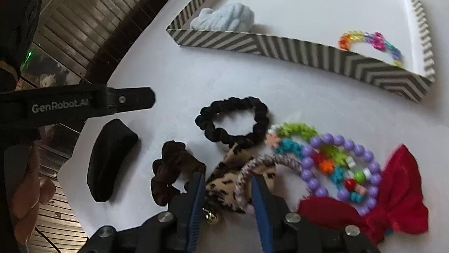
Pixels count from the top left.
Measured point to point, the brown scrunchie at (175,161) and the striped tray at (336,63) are 167 mm apart.
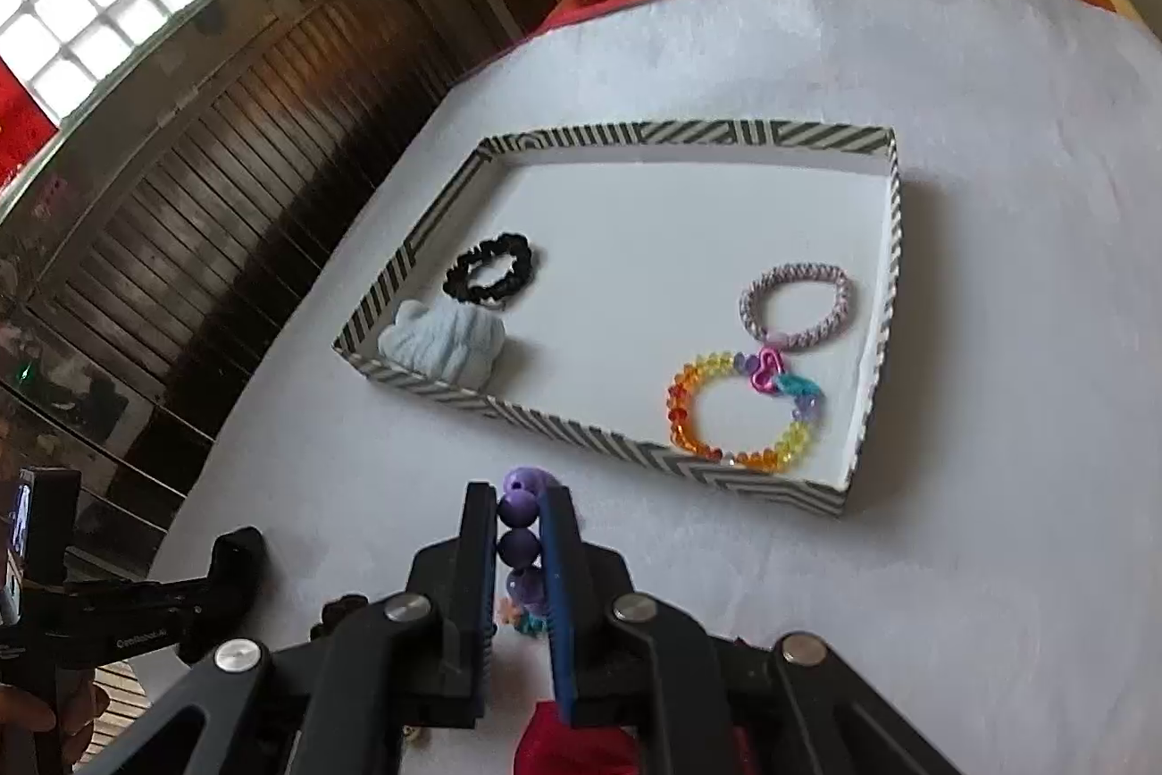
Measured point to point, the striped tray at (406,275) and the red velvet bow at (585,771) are 345 mm apart.
